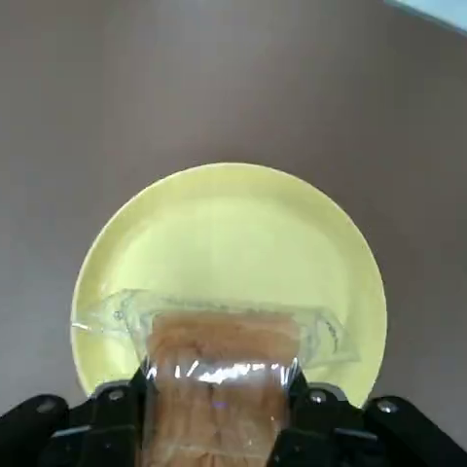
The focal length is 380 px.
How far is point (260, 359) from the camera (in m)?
0.14
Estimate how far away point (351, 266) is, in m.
0.24
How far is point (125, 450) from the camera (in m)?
0.08
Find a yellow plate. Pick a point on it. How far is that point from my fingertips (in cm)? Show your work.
Where the fingertips would meet: at (224, 361), depth ~ 15.6 cm
Yellow plate: at (216, 231), depth ~ 23.9 cm
Ahead = object depth - fingertip depth = 23.9 - 15.6 = 8.3 cm
Right of the fingertips ~ -1.0 cm
Down from the fingertips ~ -5.6 cm
Straight-line distance = sqrt(ahead**2 + right**2 + down**2) = sqrt(8.3**2 + (-1.0)**2 + (-5.6)**2) = 10.1 cm
